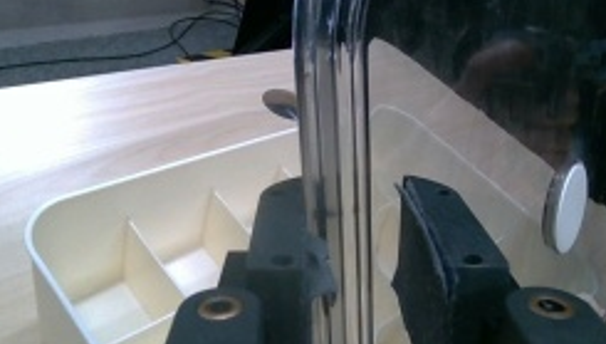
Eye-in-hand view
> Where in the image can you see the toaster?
No toaster in view, so I can't say.
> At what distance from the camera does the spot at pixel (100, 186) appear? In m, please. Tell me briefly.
Its depth is about 0.263 m.
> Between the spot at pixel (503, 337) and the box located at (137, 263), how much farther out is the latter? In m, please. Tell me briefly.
Around 0.225 m, I think.
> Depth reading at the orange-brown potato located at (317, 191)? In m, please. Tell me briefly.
I don't see an orange-brown potato.
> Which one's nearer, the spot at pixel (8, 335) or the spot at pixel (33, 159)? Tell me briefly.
The spot at pixel (8, 335) sits closer.
